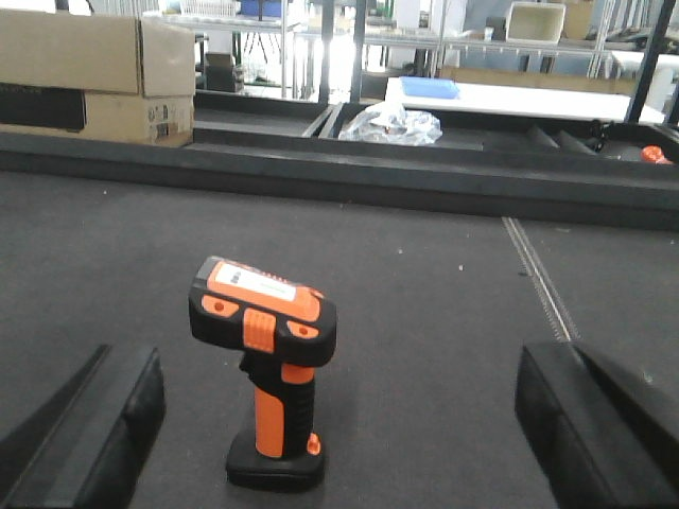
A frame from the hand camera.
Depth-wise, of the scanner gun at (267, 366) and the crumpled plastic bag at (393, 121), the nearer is the scanner gun.
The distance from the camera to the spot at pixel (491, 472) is 445 millimetres.
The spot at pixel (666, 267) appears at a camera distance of 803 millimetres.
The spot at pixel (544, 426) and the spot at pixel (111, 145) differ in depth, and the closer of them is the spot at pixel (544, 426).
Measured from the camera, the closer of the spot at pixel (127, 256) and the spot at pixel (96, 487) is the spot at pixel (96, 487).
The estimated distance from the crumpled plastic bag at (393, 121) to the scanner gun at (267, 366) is 1410 millimetres.
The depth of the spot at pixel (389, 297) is 687 millimetres.
